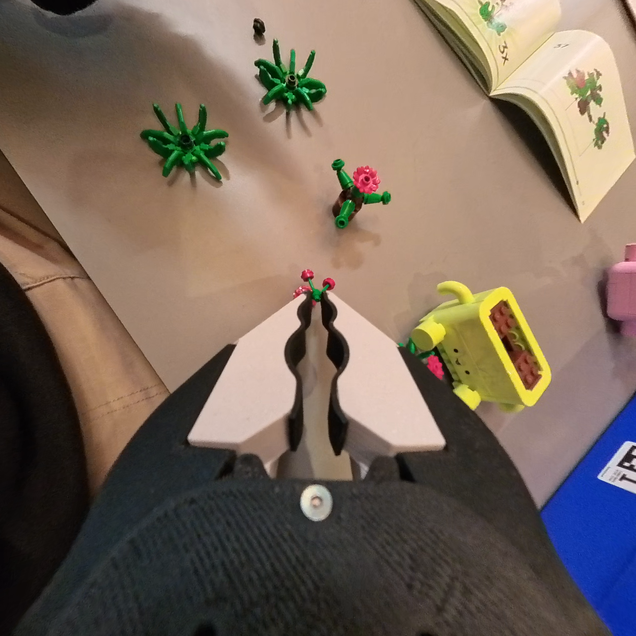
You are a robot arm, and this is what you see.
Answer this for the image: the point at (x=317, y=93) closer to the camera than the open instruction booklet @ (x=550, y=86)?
yep
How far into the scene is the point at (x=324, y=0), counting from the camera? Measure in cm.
about 18.4 centimeters
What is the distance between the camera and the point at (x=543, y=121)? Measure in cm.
about 20.0 centimeters
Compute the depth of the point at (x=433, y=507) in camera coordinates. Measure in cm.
about 4.9 centimeters
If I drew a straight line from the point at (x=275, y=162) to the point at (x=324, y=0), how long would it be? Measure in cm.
about 12.6 centimeters
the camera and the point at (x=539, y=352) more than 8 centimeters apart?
yep
